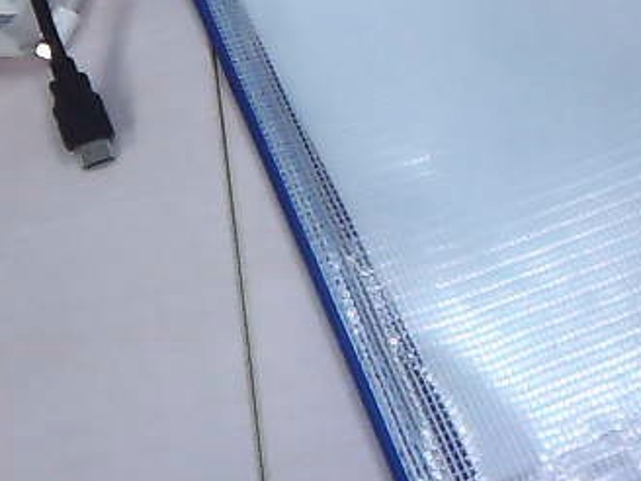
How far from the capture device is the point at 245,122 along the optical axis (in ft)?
1.22

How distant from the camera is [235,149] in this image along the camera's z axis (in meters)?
0.37

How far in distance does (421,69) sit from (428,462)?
16.7 cm

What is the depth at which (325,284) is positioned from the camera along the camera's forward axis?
335mm

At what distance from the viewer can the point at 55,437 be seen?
317 millimetres

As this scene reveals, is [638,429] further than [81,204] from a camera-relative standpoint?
No

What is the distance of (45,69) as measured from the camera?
0.39 m

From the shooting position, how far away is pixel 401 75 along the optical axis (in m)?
0.38

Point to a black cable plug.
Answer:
(94,124)

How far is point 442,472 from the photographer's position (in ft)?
1.00

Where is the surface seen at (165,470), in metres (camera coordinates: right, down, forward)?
(-0.053, 0.078, 0.310)

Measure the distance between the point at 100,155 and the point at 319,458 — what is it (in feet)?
0.50

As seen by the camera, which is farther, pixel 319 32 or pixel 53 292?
pixel 319 32

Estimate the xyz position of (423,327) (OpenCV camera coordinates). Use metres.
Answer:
(0.038, 0.032, 0.328)

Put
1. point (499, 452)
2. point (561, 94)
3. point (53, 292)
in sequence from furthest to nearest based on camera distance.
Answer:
point (561, 94) → point (53, 292) → point (499, 452)

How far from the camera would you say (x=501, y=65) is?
38.0 cm

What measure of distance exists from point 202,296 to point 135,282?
0.087ft

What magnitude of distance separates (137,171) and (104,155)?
0.01m
